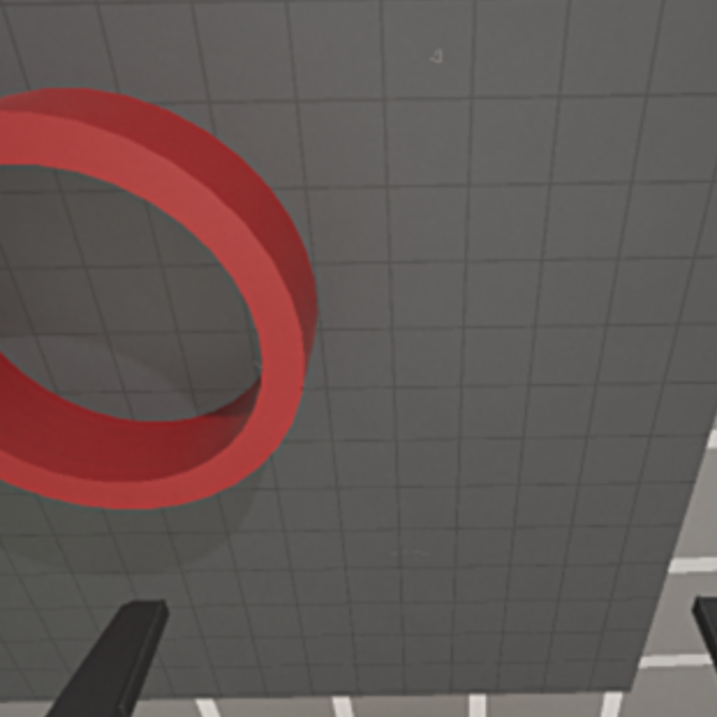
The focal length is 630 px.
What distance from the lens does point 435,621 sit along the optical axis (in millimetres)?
218

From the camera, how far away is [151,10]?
4.86 inches

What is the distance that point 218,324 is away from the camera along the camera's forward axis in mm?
159

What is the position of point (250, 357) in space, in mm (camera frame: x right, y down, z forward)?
(-27, 0, 164)

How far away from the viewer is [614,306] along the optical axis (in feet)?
0.489

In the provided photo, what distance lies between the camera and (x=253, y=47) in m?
0.125

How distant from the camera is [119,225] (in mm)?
147

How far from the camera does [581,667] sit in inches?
8.99

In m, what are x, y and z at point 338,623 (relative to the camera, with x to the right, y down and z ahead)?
(-0.006, 0.093, 0.221)

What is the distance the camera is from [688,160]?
0.426 ft

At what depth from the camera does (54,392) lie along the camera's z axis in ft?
0.570
